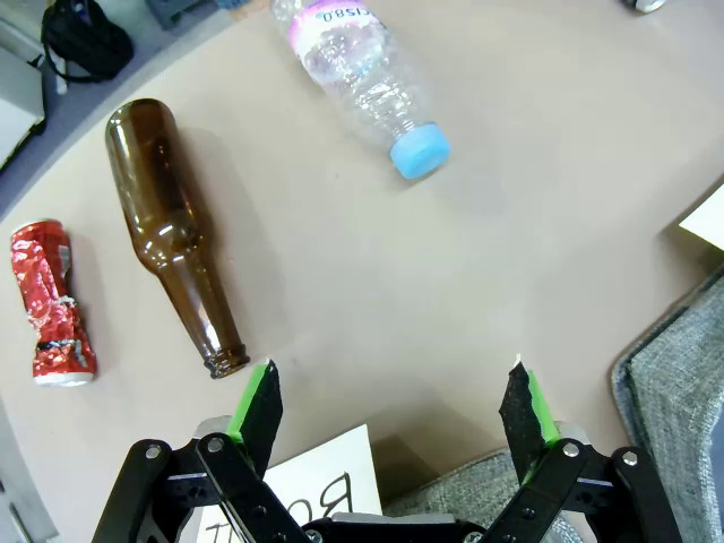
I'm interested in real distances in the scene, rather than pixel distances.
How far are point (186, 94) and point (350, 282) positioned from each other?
0.513ft

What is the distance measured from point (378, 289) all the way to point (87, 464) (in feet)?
0.752

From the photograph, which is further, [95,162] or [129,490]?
[95,162]

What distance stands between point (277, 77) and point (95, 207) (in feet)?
0.463

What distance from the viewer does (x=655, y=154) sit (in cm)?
20.3

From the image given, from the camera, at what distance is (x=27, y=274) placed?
0.704 ft

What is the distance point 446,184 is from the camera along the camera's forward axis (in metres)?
0.221

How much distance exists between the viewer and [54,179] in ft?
0.743

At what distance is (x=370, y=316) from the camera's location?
0.221m

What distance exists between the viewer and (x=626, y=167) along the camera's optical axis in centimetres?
20.4

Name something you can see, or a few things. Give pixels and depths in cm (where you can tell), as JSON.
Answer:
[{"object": "brown bottle", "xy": [170, 226]}, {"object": "crushed red can", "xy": [52, 301], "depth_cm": 21.8}]

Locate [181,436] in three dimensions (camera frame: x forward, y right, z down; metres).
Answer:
(0.218, -0.102, 0.093)

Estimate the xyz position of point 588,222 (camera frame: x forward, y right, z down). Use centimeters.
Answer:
(20.6, 13.5, -3.3)

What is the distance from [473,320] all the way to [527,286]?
0.036 metres

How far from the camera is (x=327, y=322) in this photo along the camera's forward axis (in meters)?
0.222

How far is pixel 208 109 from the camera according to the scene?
0.737ft

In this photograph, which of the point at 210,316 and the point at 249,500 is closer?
the point at 249,500
